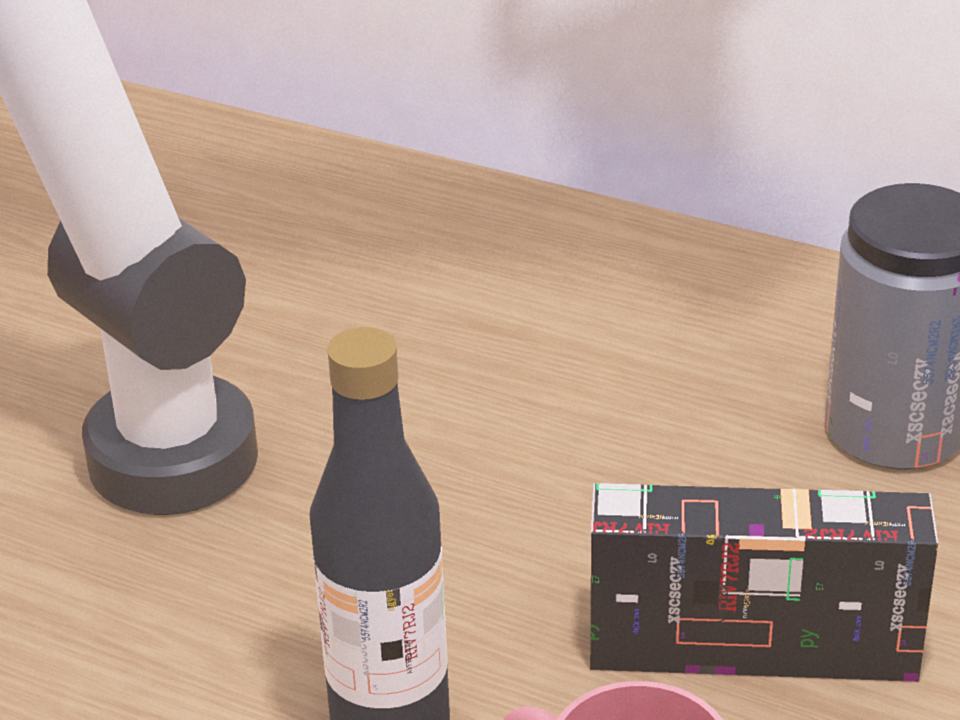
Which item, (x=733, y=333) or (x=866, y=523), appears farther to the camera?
(x=733, y=333)

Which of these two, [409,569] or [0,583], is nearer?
[409,569]

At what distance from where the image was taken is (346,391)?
34.78 inches

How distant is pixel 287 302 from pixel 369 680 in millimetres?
411

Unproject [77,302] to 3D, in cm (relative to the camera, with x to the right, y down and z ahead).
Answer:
(-21.8, -3.1, 110.7)

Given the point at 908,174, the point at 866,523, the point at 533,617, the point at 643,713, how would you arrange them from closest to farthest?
the point at 643,713
the point at 866,523
the point at 533,617
the point at 908,174

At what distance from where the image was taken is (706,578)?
1003 millimetres

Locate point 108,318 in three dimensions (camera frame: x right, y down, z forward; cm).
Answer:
(-19.7, -2.2, 108.1)

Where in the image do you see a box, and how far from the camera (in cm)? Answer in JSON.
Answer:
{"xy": [761, 581], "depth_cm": 100.1}

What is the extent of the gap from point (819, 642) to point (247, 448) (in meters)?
0.346

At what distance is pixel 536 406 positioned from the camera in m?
1.226

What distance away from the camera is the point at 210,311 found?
3.610 ft

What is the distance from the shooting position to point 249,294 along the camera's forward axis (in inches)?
52.39

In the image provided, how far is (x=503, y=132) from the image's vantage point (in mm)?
1518

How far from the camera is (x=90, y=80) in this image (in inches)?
39.17

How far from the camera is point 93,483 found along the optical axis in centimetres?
116.8

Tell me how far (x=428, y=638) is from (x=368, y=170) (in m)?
0.561

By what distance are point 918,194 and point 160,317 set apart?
0.419 metres

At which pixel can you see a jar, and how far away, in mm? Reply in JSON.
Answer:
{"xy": [898, 329], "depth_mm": 1107}
